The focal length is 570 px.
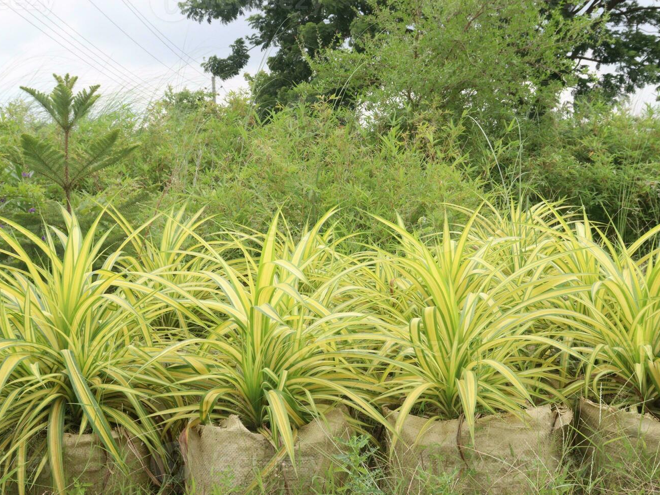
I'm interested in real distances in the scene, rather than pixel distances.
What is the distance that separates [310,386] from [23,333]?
3.07ft

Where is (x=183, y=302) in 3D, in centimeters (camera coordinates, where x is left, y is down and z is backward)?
(50, 19, -194)

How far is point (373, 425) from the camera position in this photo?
188 cm

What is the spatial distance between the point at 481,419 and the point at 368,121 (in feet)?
11.3

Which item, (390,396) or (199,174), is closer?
(390,396)

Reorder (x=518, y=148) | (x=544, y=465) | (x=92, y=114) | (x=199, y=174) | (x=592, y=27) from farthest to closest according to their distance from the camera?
(x=592, y=27), (x=92, y=114), (x=518, y=148), (x=199, y=174), (x=544, y=465)

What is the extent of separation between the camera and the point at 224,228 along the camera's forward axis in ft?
10.2

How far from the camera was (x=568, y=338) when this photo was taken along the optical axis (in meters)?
2.05

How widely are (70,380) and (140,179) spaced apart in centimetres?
329

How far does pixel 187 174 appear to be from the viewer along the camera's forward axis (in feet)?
13.6

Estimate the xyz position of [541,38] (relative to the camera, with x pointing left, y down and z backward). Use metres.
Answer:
(-1.95, -1.93, -5.25)

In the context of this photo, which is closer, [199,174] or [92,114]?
[199,174]

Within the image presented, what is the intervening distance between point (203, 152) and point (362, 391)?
327 centimetres

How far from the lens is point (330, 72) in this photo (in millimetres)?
5583

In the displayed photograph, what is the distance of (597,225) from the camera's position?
4951 mm

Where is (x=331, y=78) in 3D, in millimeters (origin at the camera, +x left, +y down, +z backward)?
(-10, -1604, -5430)

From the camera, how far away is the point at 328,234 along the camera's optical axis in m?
2.40

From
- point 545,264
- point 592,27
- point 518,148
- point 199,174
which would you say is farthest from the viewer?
point 592,27

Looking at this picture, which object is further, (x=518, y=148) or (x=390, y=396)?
(x=518, y=148)

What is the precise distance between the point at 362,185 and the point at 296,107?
145cm

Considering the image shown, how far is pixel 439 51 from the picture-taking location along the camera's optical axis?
505 cm

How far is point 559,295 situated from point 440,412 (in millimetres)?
567

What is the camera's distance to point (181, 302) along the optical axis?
194 centimetres
